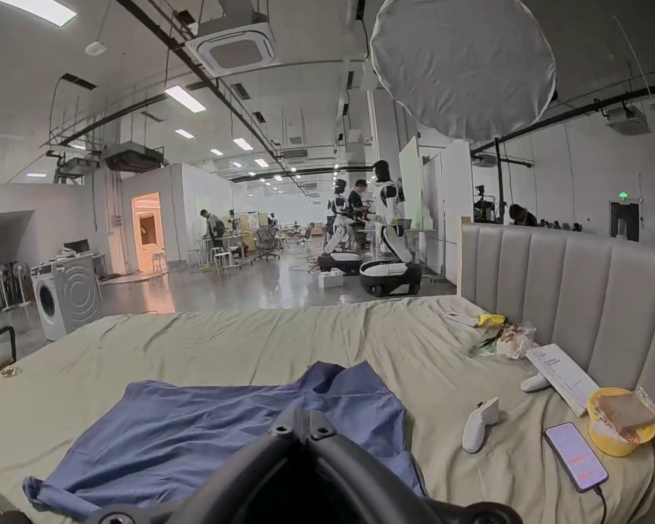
- more distant: the white handheld controller seen at (478, 425) or the surface at (437, 218): The surface at (437, 218)
- more distant: the surface at (266, 253) or the surface at (420, 382): The surface at (266, 253)
- more distant: the surface at (248, 65) or the surface at (215, 137): The surface at (215, 137)
